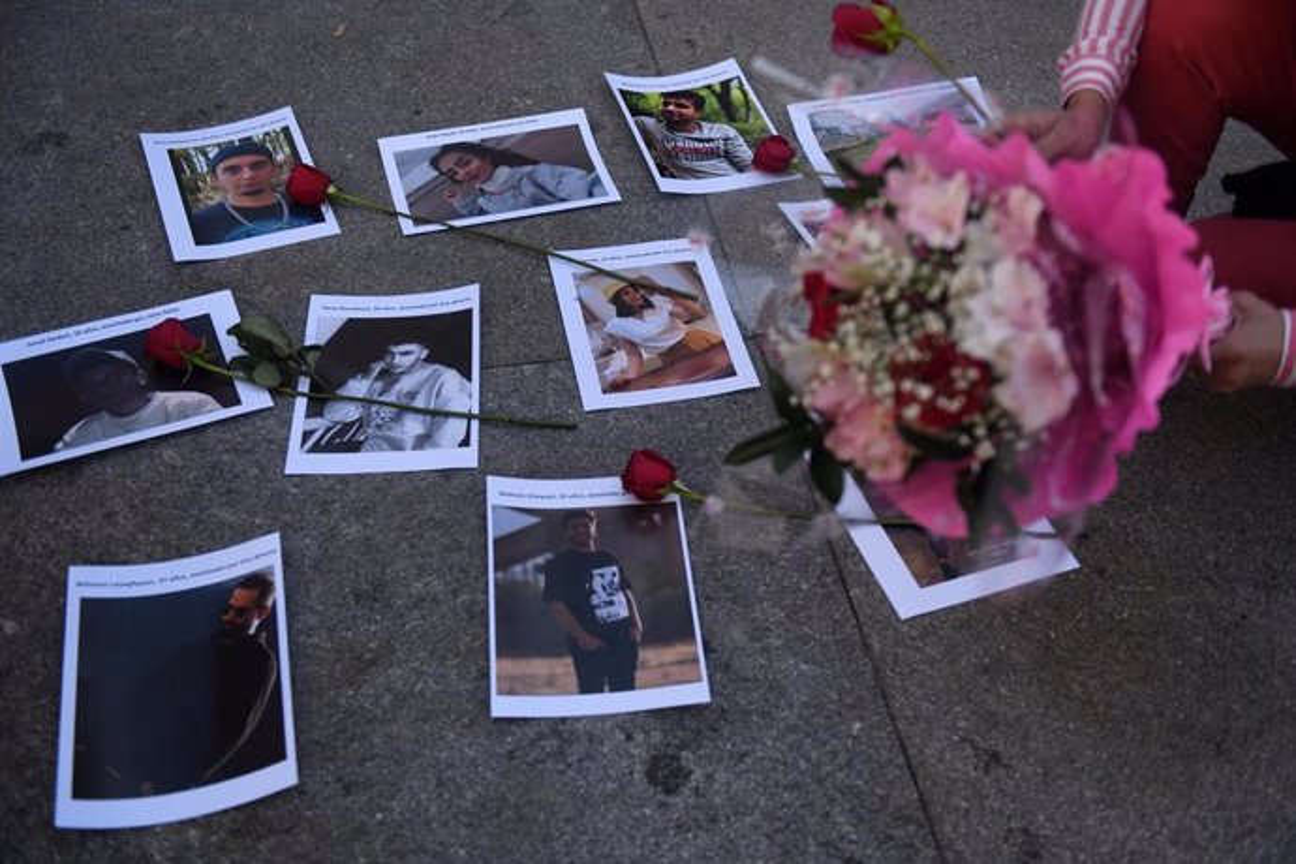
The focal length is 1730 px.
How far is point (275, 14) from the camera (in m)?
2.404
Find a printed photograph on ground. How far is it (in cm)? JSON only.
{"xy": [175, 690], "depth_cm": 166.3}
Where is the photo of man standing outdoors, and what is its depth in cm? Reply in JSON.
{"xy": [594, 607], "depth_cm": 173.0}
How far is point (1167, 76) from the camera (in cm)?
179.7
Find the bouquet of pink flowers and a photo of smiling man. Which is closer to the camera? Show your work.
Bouquet of pink flowers: pixel (985, 327), depth ≈ 124.4 cm
Photo of smiling man: pixel (231, 186), depth ≈ 211.7 cm
Depths: 124.4 < 211.7
Answer: bouquet of pink flowers
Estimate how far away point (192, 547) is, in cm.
177.2
